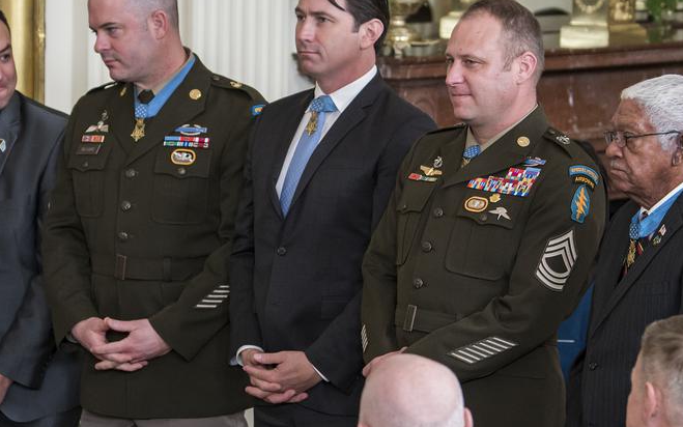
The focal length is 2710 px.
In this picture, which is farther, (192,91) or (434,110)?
(434,110)

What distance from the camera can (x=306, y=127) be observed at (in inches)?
308

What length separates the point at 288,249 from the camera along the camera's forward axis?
7.59 m

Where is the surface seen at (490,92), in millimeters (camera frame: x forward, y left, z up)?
(6983, -385, 311)

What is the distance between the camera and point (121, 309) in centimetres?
799

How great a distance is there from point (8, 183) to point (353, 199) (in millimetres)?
1283

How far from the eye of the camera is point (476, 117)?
7.02 m

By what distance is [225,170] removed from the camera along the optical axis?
8026 millimetres

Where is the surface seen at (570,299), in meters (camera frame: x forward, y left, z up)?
(6.84, -0.58, -0.22)

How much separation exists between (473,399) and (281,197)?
41.8 inches

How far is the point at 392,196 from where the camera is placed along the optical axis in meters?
7.39

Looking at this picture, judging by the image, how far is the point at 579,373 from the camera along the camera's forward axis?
7587mm

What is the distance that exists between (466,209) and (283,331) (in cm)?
84

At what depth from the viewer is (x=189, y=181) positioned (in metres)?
7.95

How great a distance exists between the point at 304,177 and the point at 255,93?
2.67ft

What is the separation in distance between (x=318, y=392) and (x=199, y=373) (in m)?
0.55

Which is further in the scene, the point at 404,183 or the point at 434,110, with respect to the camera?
the point at 434,110

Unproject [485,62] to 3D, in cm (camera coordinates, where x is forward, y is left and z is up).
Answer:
(699, -37, 39)

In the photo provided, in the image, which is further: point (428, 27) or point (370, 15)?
point (428, 27)

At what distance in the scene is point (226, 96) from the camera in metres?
8.18

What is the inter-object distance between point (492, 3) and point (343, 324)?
101 centimetres
